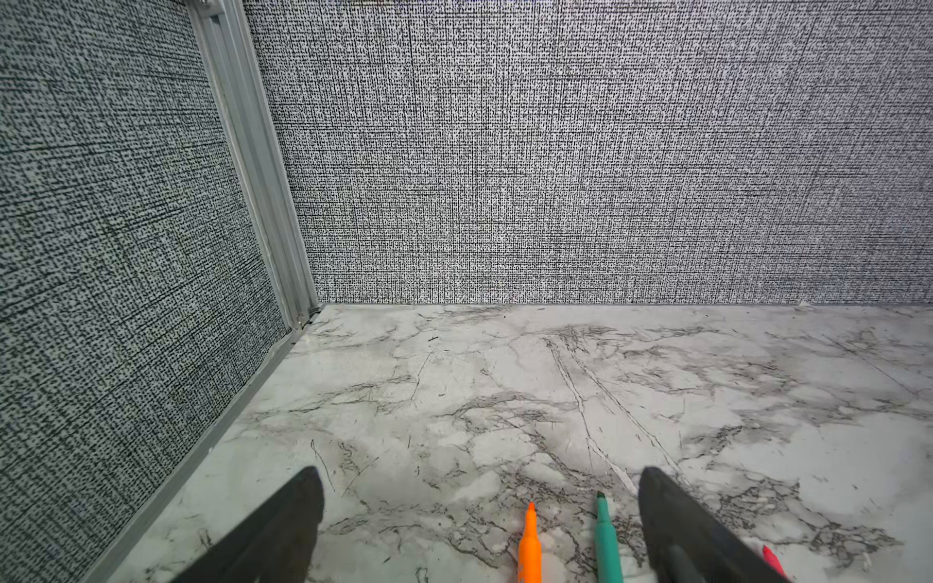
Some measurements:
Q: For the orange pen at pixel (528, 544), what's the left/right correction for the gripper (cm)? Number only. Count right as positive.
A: 3.4
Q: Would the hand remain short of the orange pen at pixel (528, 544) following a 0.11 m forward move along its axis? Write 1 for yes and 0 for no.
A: 0
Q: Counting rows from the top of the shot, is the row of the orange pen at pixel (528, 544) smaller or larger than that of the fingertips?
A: larger
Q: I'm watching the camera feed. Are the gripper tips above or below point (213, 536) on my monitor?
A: above
